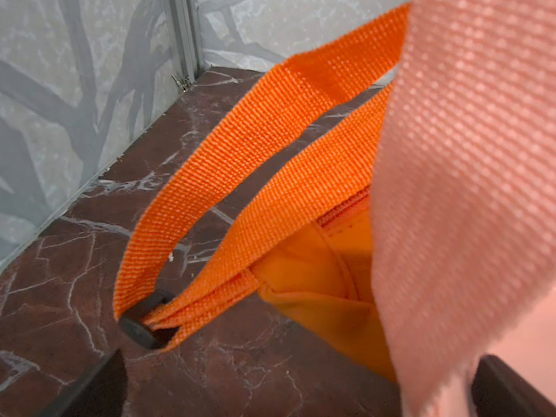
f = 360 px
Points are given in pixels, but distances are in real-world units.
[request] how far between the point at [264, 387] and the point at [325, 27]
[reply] ~0.40 metres
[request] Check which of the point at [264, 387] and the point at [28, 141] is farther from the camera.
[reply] the point at [28, 141]
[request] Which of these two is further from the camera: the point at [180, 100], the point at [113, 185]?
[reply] the point at [180, 100]
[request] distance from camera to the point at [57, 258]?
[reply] ~0.25 metres
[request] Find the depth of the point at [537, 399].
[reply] ~0.08 metres
